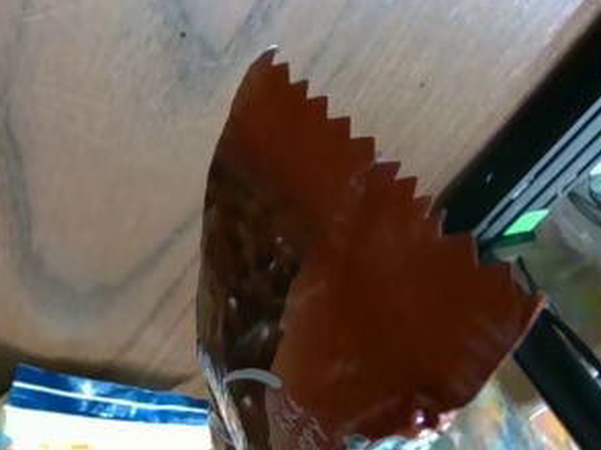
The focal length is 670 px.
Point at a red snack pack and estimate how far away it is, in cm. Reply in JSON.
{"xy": [362, 324], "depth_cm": 7.0}
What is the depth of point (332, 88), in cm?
19.5
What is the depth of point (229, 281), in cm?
8.4
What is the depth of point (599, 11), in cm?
23.4
